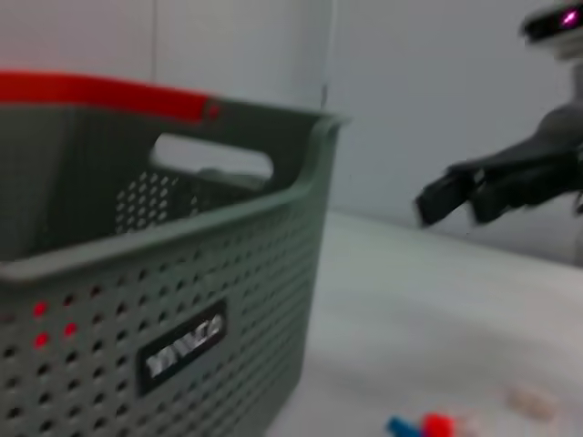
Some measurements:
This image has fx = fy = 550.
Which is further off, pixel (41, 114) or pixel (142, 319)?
Pixel (41, 114).

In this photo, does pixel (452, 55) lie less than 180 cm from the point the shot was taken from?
Yes.

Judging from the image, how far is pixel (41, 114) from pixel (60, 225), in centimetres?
9.1 cm.

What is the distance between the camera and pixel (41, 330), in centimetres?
16.7 cm.

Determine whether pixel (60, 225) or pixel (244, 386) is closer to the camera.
Pixel (244, 386).

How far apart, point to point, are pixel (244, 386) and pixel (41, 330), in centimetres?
14.3 cm.

